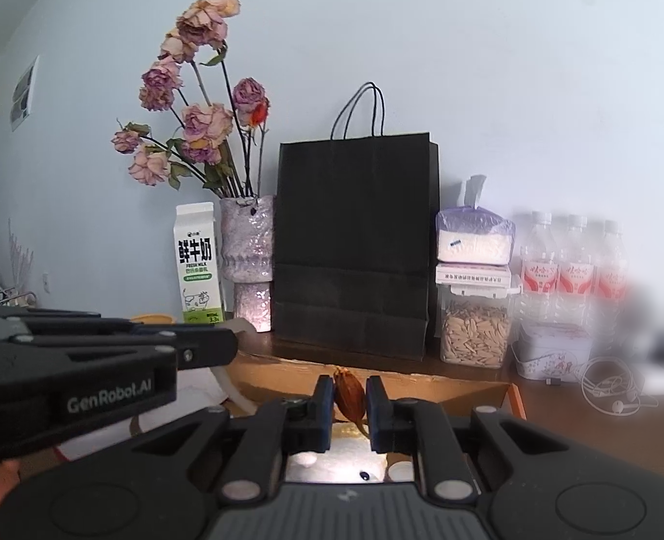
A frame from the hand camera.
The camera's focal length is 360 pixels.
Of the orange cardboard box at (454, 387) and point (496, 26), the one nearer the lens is the orange cardboard box at (454, 387).
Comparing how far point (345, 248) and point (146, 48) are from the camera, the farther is point (146, 48).
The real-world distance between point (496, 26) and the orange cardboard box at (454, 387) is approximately 58.0 cm.
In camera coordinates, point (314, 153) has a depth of 54.8 cm.
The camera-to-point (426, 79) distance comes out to 53.9 cm.
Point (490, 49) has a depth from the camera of 48.4 cm.
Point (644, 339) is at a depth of 41.0 cm.
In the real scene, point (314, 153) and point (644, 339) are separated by 61.4 cm, point to point.
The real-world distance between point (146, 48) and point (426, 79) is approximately 80.7 cm.
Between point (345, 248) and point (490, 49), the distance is 42.7 cm.
